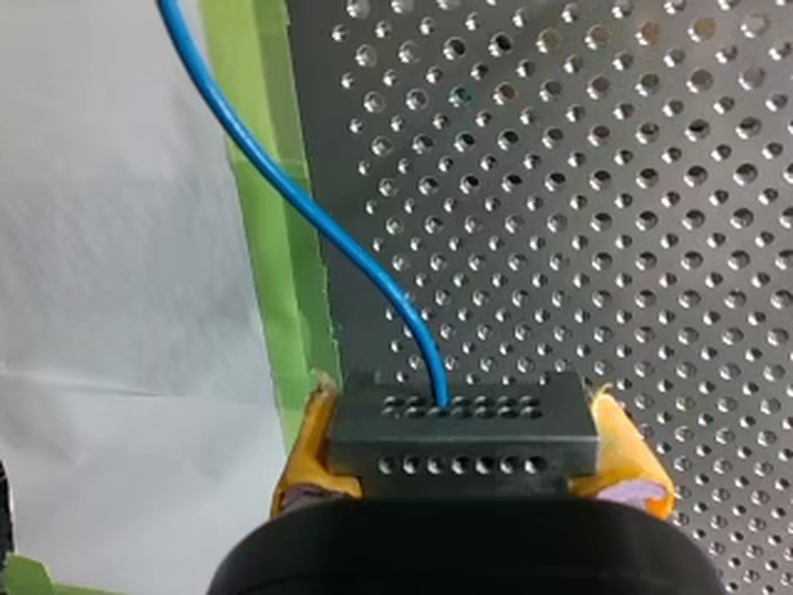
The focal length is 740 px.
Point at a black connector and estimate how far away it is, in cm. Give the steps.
Pixel: (467, 420)
Edge pixels: (330, 435), (595, 435)
Size in pixels = 595 - 330 = 265 px
Real size ≈ 3.9 cm
Depth = focal length · real size / size in pixels = 740 · 3.9 / 265 = 10.9 cm
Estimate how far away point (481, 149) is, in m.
0.34
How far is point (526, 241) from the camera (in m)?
0.36
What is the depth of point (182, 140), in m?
0.37
